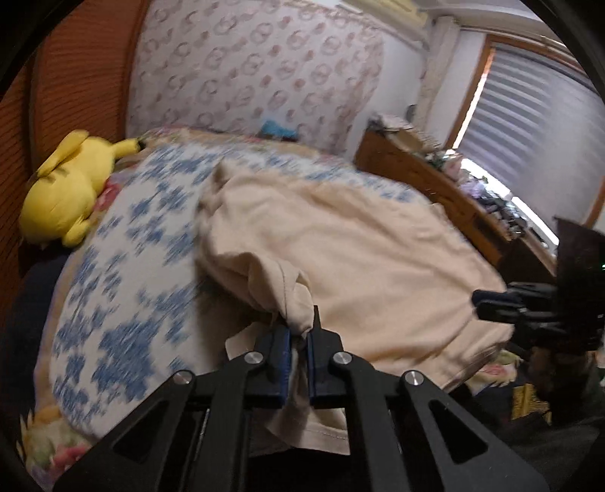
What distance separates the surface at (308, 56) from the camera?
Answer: Approx. 152.6 cm.
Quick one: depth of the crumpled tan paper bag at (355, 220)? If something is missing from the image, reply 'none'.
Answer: none
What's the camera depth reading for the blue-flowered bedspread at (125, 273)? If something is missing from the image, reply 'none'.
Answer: Approx. 16.6 cm.
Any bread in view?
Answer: No.
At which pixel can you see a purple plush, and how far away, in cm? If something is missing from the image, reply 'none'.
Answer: none
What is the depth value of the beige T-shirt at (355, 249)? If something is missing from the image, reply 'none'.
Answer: Approx. 27.0 cm.
